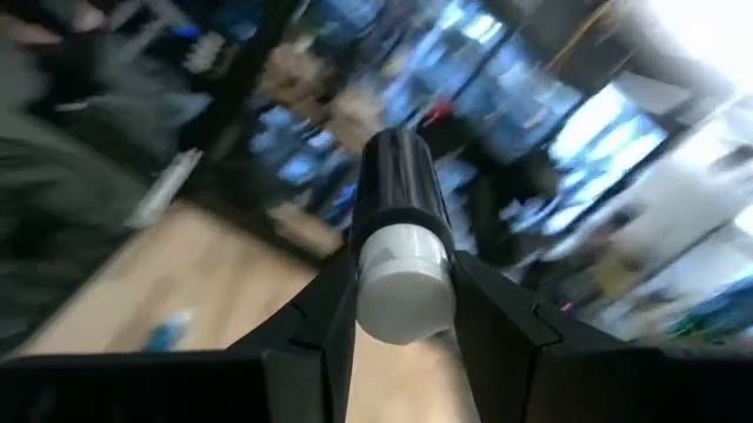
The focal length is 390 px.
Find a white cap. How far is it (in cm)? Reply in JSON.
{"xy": [406, 294], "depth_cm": 9.6}
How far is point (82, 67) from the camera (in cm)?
63.5
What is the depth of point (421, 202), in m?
0.119
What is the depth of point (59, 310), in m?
0.459
